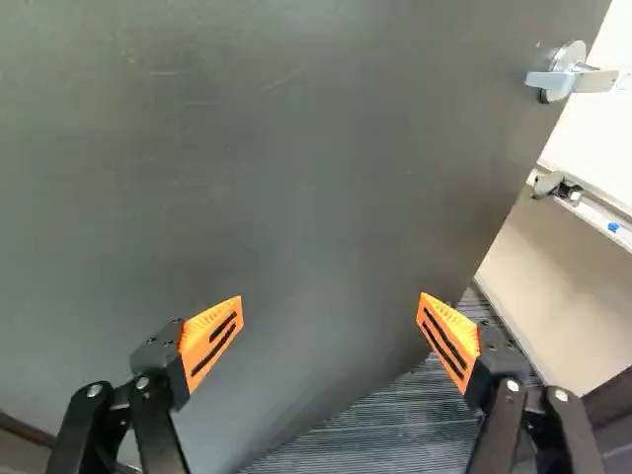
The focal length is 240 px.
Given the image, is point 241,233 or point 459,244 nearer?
point 241,233

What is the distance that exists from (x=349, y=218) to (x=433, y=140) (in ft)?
0.51

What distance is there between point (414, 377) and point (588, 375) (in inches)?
23.00

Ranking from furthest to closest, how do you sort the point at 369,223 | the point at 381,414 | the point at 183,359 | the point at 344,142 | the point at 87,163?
the point at 381,414 > the point at 369,223 > the point at 344,142 > the point at 87,163 > the point at 183,359

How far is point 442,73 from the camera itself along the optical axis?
267mm

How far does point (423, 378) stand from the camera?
3.171 ft

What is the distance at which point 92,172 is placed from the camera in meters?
0.19

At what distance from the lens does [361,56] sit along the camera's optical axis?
0.731 ft

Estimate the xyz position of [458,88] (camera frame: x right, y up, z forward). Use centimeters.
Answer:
(16.6, 19.7, 28.8)

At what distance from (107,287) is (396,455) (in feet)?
3.21

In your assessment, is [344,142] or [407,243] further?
[407,243]

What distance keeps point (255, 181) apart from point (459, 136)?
0.972 feet

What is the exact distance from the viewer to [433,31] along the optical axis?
235 millimetres

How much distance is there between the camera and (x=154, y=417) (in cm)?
9.0

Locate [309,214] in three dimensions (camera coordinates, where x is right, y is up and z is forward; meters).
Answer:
(-0.019, 0.043, 0.305)

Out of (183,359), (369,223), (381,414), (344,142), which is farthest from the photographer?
(381,414)

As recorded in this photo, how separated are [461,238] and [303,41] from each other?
0.48 m

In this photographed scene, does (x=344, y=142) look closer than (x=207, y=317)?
No

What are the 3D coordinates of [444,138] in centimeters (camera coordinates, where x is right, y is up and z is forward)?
(16.8, 15.3, 32.7)

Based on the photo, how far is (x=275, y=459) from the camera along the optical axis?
2.546ft

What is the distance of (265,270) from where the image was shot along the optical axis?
1.071 ft

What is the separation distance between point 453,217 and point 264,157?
378 mm

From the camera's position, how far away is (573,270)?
0.84 metres
